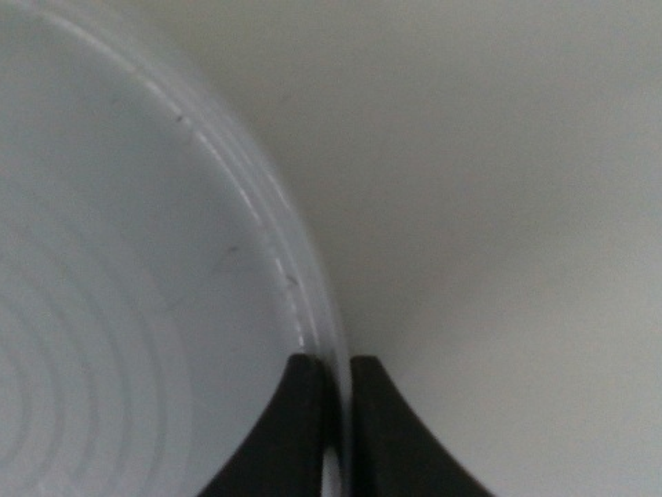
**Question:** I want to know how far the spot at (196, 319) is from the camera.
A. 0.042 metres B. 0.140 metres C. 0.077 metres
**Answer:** B.

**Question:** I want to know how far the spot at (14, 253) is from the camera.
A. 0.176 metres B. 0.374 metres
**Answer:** A.

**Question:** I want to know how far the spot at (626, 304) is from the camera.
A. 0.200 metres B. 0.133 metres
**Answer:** B.

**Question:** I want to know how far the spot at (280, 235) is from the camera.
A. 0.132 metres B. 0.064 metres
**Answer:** A.

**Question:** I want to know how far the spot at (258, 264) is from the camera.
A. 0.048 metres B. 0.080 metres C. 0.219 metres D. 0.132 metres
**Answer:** D.

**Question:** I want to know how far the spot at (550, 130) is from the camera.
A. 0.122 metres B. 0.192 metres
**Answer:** A.

